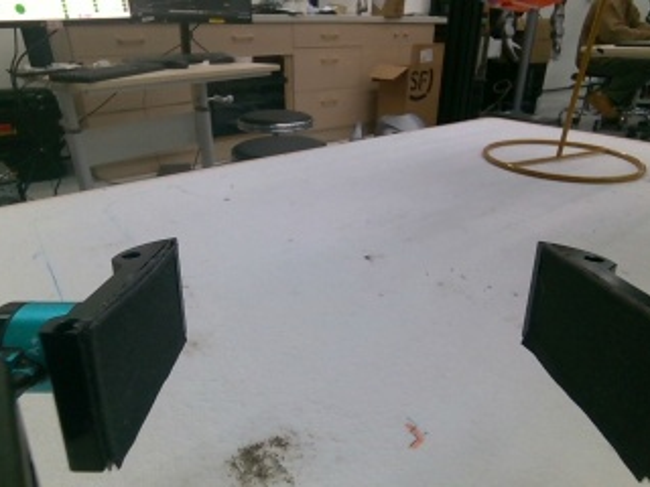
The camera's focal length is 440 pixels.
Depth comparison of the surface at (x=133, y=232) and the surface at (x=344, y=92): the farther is the surface at (x=344, y=92).
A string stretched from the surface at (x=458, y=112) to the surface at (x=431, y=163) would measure 1.2 m.
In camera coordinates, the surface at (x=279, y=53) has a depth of 2.8 m.
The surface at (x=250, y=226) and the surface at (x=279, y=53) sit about 2.7 m from each other.
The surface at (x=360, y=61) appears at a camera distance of 3.2 m.
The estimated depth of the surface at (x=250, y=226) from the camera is 0.3 m.
